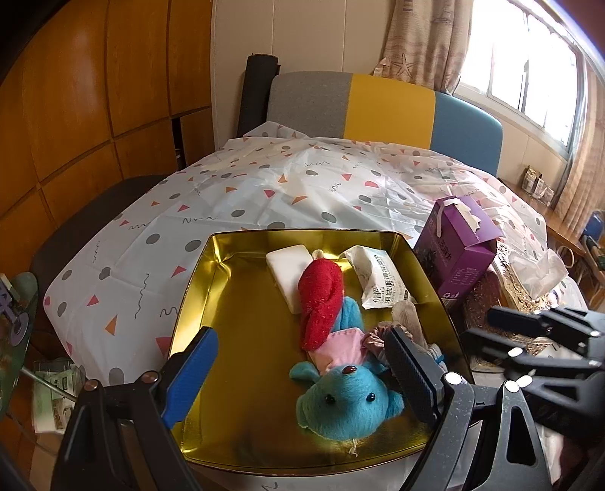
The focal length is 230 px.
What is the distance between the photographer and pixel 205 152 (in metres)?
1.272

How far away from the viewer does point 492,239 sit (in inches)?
7.47

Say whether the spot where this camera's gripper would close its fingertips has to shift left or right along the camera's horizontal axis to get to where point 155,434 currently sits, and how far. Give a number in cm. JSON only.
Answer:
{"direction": "left", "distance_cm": 4.1}

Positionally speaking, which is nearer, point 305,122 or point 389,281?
point 389,281

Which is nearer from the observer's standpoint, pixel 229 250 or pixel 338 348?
pixel 338 348

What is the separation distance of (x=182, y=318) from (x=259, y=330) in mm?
89

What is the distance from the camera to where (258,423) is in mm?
177

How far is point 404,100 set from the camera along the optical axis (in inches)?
28.84

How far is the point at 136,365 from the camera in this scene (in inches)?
8.05

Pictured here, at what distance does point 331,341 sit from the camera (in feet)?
0.711

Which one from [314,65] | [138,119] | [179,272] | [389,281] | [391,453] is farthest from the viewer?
[314,65]

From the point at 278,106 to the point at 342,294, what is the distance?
1030 mm

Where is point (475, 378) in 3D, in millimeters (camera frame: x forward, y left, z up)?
(205, -222, -145)

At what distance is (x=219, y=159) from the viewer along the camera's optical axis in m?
0.733

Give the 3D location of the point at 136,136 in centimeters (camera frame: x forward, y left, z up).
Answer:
(73.6, 74.3, 57.7)

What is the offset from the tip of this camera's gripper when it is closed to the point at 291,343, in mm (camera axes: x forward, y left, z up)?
(115, 10, -53)

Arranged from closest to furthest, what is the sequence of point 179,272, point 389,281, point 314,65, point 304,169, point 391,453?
point 391,453, point 389,281, point 179,272, point 304,169, point 314,65

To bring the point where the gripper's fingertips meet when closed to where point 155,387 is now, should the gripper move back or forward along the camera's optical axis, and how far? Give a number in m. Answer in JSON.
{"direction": "back", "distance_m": 0.068}

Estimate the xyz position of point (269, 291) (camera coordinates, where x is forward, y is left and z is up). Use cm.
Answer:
(30.0, 4.1, -3.5)

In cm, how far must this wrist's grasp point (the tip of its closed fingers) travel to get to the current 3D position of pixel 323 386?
6.9

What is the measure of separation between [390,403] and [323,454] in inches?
3.03

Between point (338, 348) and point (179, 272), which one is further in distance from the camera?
point (179, 272)

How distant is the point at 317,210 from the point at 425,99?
0.837 m

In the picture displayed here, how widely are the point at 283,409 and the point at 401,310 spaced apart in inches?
6.50

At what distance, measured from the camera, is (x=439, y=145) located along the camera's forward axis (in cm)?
76.9

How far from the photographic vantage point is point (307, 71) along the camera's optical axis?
0.819 metres

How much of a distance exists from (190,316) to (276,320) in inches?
3.97
